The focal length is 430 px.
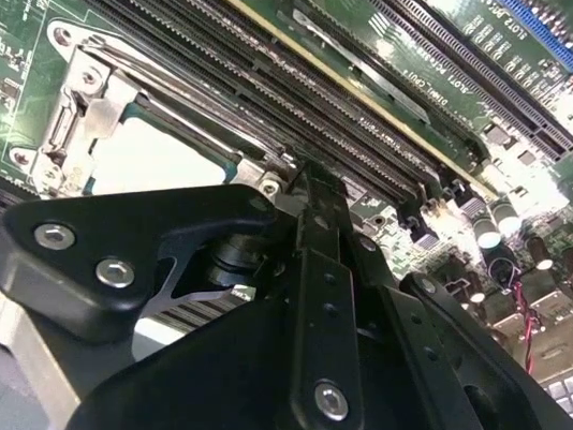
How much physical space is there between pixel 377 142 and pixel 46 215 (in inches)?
4.07

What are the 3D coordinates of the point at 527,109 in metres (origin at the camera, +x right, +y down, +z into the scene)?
(0.071, -0.031, 0.124)

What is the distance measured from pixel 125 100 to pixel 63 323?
0.090 m

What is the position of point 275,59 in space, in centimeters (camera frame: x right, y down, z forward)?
(-0.3, -4.7, 12.9)

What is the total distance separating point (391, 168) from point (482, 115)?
0.111ft

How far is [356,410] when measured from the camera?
6.5 centimetres

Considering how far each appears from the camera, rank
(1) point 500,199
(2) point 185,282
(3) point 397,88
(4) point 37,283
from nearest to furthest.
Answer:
(4) point 37,283 → (2) point 185,282 → (3) point 397,88 → (1) point 500,199

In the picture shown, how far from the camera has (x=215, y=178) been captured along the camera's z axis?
0.154 metres

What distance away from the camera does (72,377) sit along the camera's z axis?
64 mm

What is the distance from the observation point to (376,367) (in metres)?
0.084

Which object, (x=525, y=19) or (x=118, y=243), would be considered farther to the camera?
(x=525, y=19)

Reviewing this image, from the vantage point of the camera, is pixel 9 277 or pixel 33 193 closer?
pixel 9 277

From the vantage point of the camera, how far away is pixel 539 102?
132mm

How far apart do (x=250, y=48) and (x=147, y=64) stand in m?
0.034

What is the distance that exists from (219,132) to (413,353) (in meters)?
0.097

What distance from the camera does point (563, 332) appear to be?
0.169 m

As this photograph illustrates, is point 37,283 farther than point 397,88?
No

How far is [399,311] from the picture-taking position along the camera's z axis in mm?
93

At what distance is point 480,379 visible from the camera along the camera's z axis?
0.096 meters

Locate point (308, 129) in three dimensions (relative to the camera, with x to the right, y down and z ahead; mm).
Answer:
(7, -29, 144)

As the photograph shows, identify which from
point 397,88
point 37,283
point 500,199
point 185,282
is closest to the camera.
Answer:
point 37,283

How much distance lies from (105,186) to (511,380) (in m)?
0.143

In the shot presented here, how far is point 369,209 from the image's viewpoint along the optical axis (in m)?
0.166
